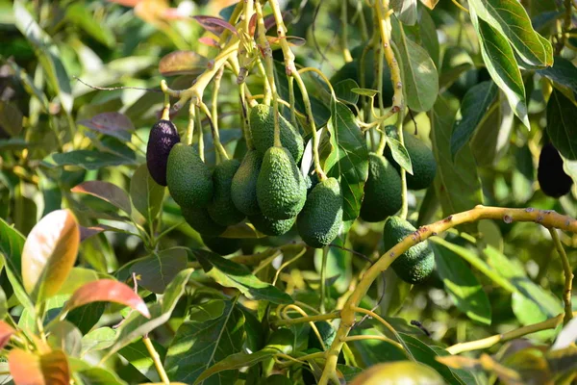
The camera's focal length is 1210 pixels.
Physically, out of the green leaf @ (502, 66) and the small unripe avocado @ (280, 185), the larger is the green leaf.
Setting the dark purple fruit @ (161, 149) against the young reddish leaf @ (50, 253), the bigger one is the young reddish leaf.
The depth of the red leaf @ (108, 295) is 1.3 metres.
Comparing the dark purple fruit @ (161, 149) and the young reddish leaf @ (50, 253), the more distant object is the dark purple fruit.
